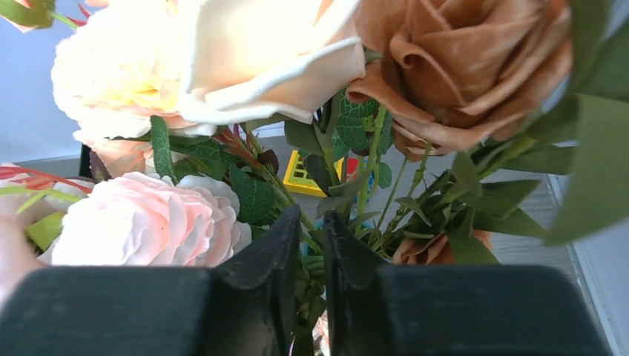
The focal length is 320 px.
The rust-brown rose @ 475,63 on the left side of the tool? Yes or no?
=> no
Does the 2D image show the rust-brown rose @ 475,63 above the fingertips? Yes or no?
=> yes
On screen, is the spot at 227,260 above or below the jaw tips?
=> below
